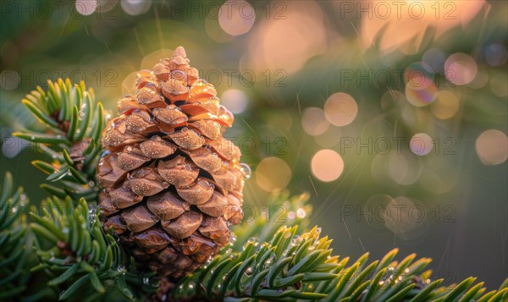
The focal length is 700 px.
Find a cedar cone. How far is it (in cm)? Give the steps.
Position in the image: (171, 170)
Edge pixels: (171, 277), (176, 48)
Size in pixels = √((176 - 171)² + (277 - 48)²) = 229 px
True size ≈ 7.8 cm
Depth = focal length × true size / size in pixels = 700 × 7.8 / 229 = 23.8 cm
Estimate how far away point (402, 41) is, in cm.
33.7
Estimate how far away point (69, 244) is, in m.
0.23
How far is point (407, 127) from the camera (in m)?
0.33
